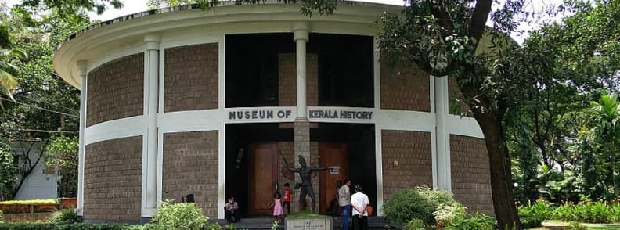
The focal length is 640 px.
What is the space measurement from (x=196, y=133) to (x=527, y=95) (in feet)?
30.8

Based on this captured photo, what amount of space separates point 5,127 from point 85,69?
1800 centimetres

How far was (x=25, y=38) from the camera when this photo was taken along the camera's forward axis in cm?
3597

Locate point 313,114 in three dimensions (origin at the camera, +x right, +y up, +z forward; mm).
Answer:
(99, 11, 18031)

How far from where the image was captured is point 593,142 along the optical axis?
27.3 metres

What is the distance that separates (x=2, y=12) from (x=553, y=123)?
93.9 feet

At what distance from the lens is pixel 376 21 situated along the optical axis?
1656cm

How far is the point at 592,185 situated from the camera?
28.0m

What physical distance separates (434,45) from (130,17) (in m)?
9.45

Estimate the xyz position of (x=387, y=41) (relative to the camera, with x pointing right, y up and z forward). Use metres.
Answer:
(1.76, 1.69, 14.62)

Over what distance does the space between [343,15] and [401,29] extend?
3384 millimetres

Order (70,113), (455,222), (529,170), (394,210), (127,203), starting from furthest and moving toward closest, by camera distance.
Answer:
(70,113) → (529,170) → (127,203) → (394,210) → (455,222)

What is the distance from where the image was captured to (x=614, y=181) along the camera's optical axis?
2786 centimetres

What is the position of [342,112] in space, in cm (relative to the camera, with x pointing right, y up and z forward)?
(92, 8, 1822)

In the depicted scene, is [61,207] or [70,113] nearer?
[61,207]

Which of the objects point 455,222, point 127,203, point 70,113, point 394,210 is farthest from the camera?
point 70,113

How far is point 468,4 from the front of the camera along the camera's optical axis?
15.3 meters

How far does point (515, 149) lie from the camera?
36.4 meters

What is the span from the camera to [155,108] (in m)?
18.9

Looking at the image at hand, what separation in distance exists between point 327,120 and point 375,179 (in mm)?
2220

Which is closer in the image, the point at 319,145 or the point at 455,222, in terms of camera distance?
the point at 455,222

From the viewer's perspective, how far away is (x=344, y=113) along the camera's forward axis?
18.2 m

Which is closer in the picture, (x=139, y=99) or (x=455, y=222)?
(x=455, y=222)
